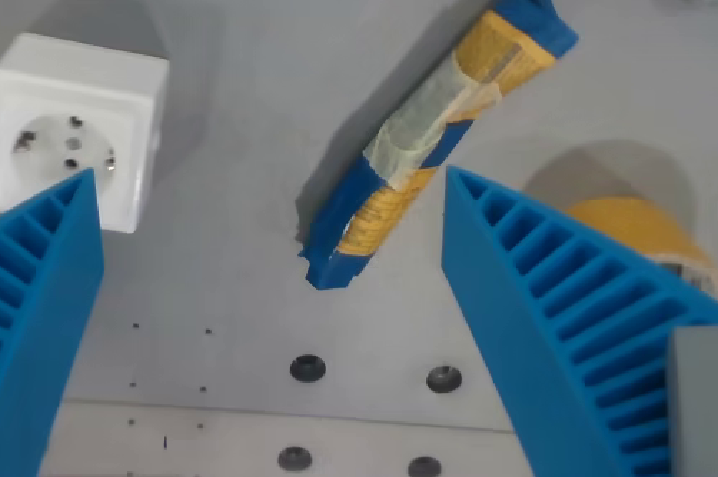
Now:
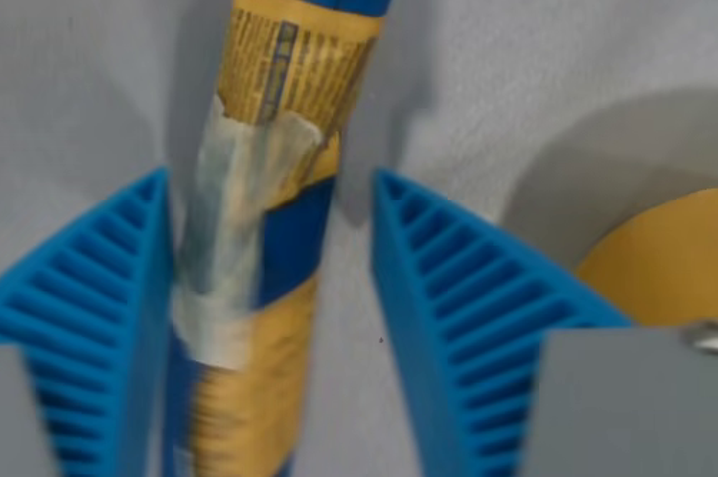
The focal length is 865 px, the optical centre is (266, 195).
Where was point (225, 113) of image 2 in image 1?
[462, 70]
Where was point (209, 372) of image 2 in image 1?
[384, 187]
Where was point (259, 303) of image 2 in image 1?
[421, 166]
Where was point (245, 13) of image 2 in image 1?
[491, 28]
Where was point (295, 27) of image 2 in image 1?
[520, 47]
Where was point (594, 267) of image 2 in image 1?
[562, 217]
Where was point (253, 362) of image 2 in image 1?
[403, 191]
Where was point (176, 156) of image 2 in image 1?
[398, 74]
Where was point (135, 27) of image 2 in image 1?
[418, 2]
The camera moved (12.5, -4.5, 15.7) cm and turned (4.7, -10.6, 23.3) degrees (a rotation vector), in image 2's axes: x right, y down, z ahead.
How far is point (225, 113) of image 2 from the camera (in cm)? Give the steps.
Match in image 1: (462, 70)
Lens distortion: small
With the camera's turn undone = (462, 70) rotated by (-4.7, 10.6, -23.3) degrees = (576, 32)
Parallax in x = 576 − 225 = 351 px
Pixels from centre = 576 − 266 = 310 px
Depth = (focal length × move right − pixels from centre × move ahead) ÷ parallax = (865 × 12.5 − 310 × 15.7) ÷ 351 = (10812.5 − 4867) ÷ 351 = 5945.5 ÷ 351 = 16.9 cm
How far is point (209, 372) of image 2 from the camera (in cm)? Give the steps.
Match in image 1: (384, 187)
Lens distortion: small
With the camera's turn undone = (384, 187) rotated by (-4.7, 10.6, -23.3) degrees = (550, 176)
Parallax in x = 550 − 209 = 341 px
Pixels from centre = 550 − 266 = 284 px
Depth = (focal length × move right − pixels from centre × move ahead) ÷ parallax = (865 × 12.5 − 284 × 15.7) ÷ 341 = (10812.5 − 4458.8) ÷ 341 = 6353.7 ÷ 341 = 18.6 cm
